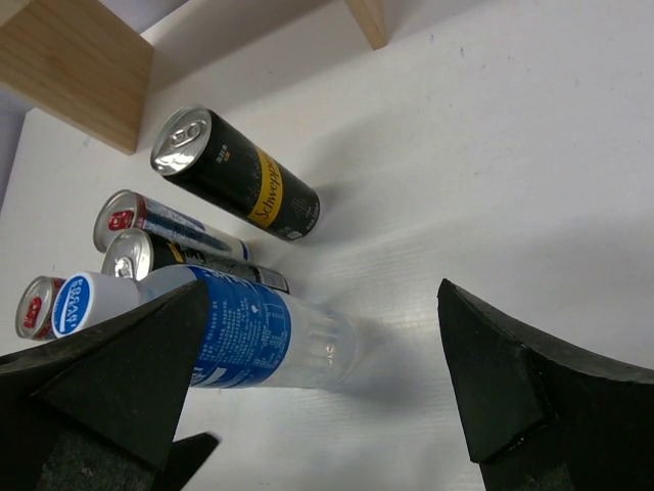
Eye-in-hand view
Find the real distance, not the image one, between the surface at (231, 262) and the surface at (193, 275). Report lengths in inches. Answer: Estimated: 4.2 inches.
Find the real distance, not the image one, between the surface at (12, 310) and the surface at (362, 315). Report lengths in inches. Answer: Estimated: 23.4 inches.
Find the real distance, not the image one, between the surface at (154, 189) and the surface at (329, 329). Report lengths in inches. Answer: Estimated: 13.8 inches.
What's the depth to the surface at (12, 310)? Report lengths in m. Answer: Maybe 0.613 meters.
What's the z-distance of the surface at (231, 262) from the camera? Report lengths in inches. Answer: Estimated at 12.0 inches.
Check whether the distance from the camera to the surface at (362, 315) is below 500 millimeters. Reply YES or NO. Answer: YES
